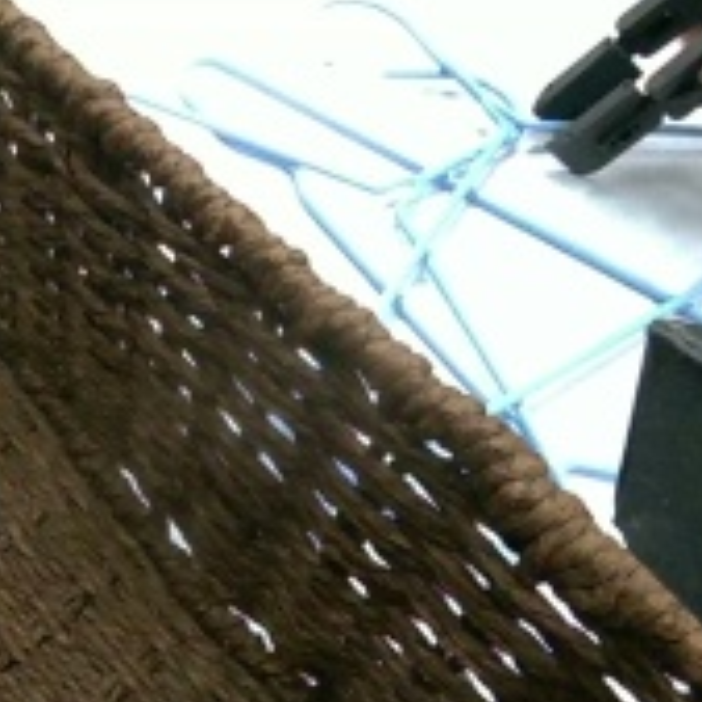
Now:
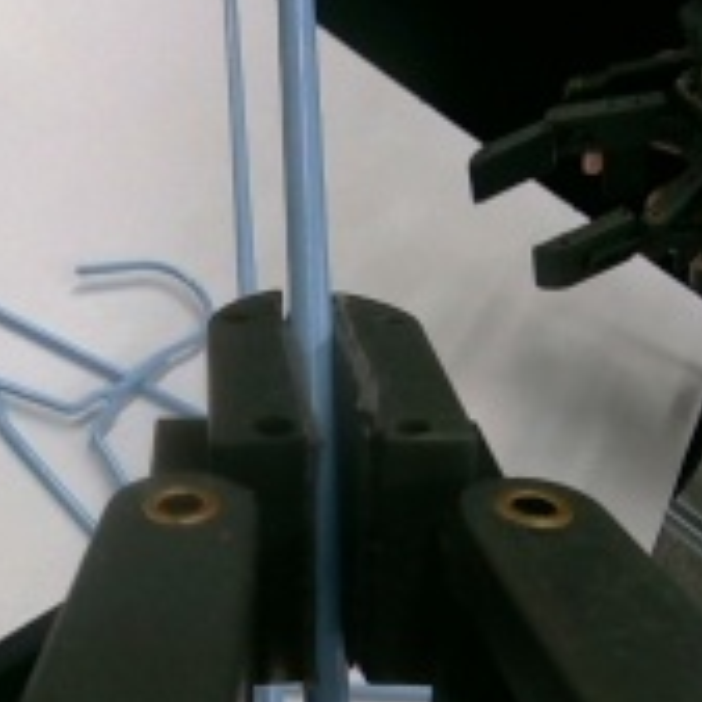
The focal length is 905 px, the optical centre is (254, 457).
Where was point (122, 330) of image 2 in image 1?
[424, 129]
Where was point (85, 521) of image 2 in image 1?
[383, 288]
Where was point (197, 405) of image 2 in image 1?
[502, 201]
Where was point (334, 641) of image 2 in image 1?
on the gripper
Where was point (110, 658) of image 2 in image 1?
on the gripper
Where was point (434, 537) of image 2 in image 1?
on the gripper
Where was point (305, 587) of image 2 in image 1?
on the gripper
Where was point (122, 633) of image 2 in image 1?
on the gripper
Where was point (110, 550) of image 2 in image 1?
on the gripper
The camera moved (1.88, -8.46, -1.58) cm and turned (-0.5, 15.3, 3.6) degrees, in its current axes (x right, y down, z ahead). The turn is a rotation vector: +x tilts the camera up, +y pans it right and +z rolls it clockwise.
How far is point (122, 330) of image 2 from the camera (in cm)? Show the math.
In image 1: (424, 129)
Lens distortion: small
With the camera's turn undone = (424, 129) rotated by (0.5, -15.3, -3.6) degrees = (160, 121)
Parallax in y = 121 - 330 = -209 px
Pixels from centre = 121 - 457 = -336 px
Depth = (focal length · move down - pixels from centre · move ahead) / parallax = (905 · (-8.46) - (-336) · (-1.58)) / (-209) = (-7656.3 - 530.88) / (-209) = -8187.18 / (-209) = 39.2 cm
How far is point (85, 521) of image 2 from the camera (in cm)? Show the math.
In image 1: (383, 288)
Lens distortion: small
With the camera's turn undone = (383, 288) rotated by (0.5, -15.3, -3.6) degrees = (129, 280)
Parallax in y = 280 - 521 = -241 px
Pixels from centre = 280 - 457 = -177 px
Depth = (focal length · move down - pixels from centre · move ahead) / parallax = (905 · (-8.46) - (-177) · (-1.58)) / (-241) = (-7656.3 - 279.66) / (-241) = -7935.96 / (-241) = 32.9 cm
